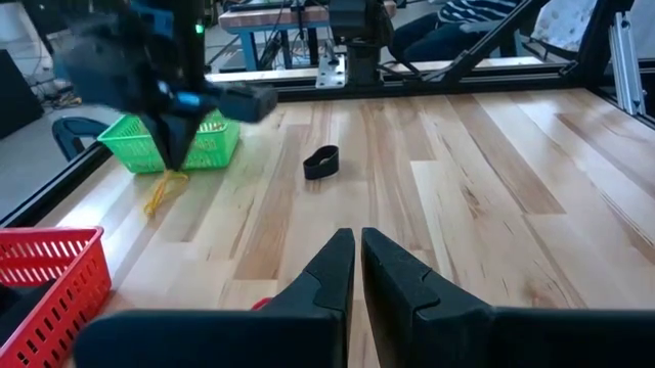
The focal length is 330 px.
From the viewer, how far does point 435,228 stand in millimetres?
306

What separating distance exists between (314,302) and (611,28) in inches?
25.22

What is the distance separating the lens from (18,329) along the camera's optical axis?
0.186 metres

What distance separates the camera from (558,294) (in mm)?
242

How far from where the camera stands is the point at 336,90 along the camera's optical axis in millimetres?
563

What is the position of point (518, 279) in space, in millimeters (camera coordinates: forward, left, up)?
(255, -146, -72)

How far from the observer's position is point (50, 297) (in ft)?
0.674

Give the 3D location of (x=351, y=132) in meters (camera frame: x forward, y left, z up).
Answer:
(0.469, -0.031, 0.077)

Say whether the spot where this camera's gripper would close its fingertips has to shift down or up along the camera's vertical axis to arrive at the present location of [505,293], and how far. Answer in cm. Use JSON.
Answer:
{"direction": "down", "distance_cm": 6.1}

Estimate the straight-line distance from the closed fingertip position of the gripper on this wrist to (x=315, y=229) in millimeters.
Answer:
209

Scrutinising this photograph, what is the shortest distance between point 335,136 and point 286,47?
2364 millimetres

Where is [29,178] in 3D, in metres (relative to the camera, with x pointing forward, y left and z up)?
(2.154, 1.973, 0.056)

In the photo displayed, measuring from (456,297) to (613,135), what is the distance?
1.609 feet

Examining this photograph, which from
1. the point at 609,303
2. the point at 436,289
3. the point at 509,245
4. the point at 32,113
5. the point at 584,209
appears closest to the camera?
the point at 436,289

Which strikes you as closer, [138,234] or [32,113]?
[138,234]

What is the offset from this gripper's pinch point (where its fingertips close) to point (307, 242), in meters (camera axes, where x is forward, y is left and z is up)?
(0.194, 0.030, -0.032)

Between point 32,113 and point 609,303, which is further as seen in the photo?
point 32,113

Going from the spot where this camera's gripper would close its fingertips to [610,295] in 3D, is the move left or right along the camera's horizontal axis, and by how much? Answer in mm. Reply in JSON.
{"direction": "right", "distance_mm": 194}

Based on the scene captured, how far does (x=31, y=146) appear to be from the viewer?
8.307 ft

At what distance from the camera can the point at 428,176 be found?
371 millimetres

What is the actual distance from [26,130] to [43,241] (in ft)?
11.454

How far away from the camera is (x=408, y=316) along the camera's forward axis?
62mm

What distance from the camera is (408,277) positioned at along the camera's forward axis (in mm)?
71

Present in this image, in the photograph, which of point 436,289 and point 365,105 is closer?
point 436,289

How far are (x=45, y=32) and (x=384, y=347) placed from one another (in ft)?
16.894

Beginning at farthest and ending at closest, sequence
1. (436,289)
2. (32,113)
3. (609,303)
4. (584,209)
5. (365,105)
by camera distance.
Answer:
(32,113)
(365,105)
(584,209)
(609,303)
(436,289)

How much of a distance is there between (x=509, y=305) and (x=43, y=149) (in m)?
3.219
